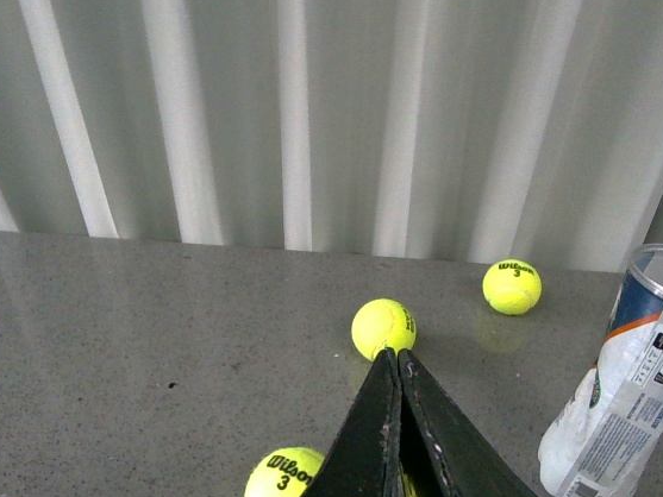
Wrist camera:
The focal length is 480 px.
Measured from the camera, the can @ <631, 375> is 11.3in away.
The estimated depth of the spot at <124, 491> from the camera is 14.2in.
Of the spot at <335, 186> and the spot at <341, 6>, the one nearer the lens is the spot at <341, 6>.
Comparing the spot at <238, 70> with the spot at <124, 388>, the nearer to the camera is the spot at <124, 388>.
